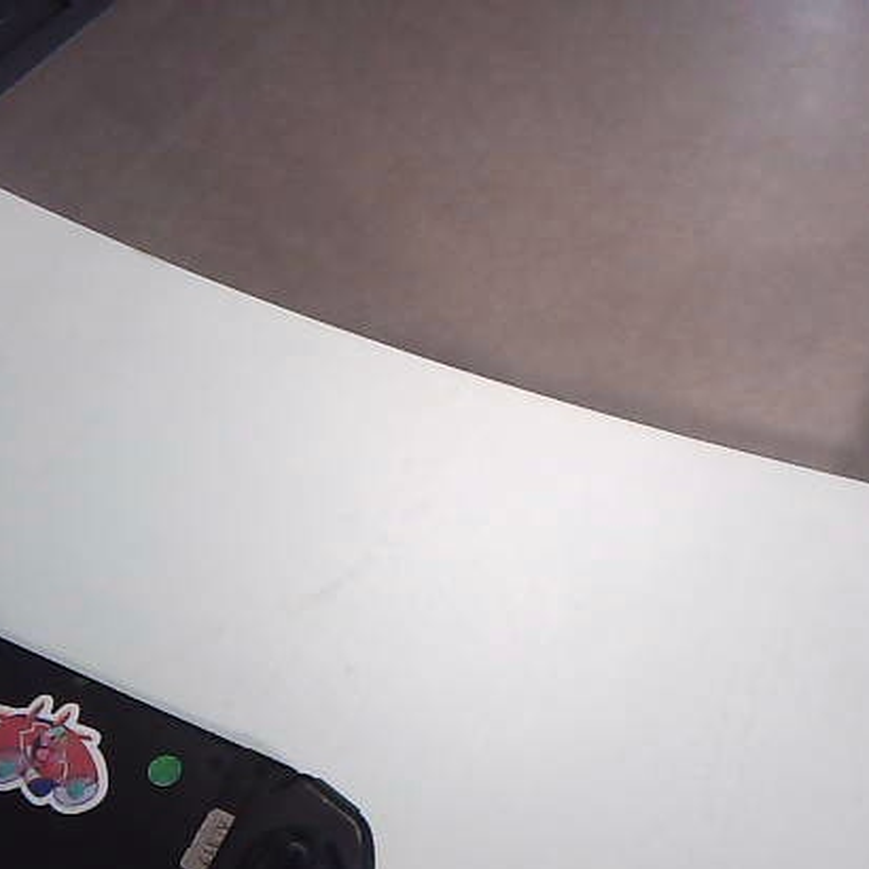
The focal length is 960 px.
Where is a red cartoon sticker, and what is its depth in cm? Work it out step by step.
Position in the image: (37, 751)
Edges: (27, 798), (55, 709)
Apparent size = √((55 - 27)² + (798 - 709)²) = 93 px
Real size ≈ 2.8 cm
Depth = focal length × real size / apparent size = 960 × 2.8 / 93 = 28.9 cm
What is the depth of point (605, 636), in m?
0.36
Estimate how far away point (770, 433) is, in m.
1.42
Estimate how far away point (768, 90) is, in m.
1.88
